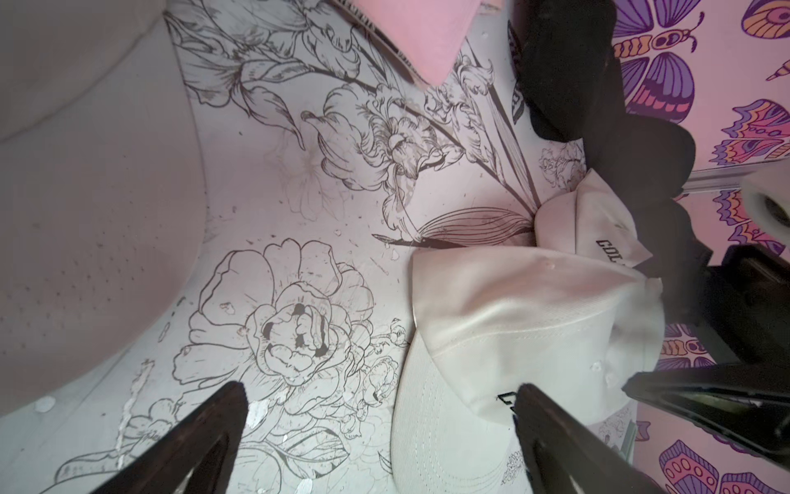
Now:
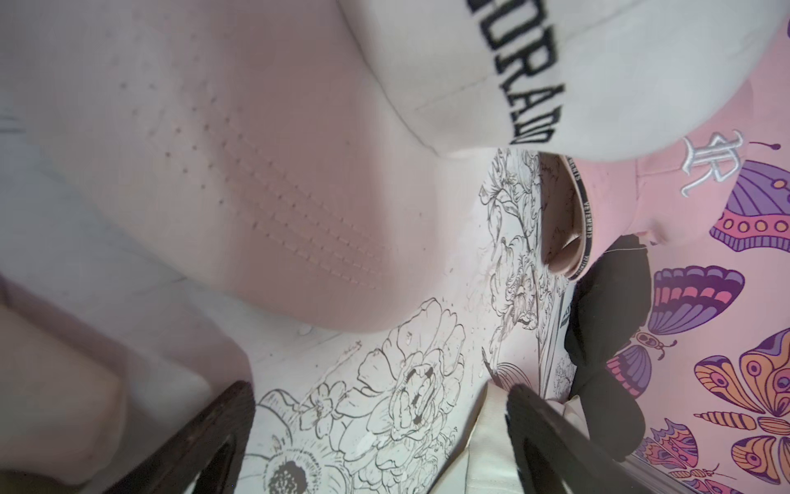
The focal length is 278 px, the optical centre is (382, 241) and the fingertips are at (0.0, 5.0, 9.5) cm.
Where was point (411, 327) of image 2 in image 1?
[220, 297]
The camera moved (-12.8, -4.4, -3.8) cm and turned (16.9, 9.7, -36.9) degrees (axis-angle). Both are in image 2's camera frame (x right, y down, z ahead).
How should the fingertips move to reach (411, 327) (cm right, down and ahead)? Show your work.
Same point in image 1: (220, 297)
Lens distortion: small
Without the rotation = (220, 297) rotated by (-16.9, -9.7, 36.9) degrees = (112, 245)
Parallax in x = 112 − 411 = -299 px
Pixels from centre = 112 − 382 = -270 px
Depth = (focal length × move right − pixels from centre × move ahead) ÷ parallax = (278 × (-12.8) − (-270) × (-3.8)) ÷ (-299) = (-3558.4 − 1026) ÷ (-299) = -4584.4 ÷ (-299) = 15.3 cm
Right of the camera ≈ 1.6 cm
Down from the camera ≈ 4.4 cm
Offset = (right, down, depth) − fingertips = (1.6, 4.4, 15.3) − (0.0, 5.0, 9.5) = (1.6, -0.6, 5.8) cm
Is that point where the fingertips would close? no
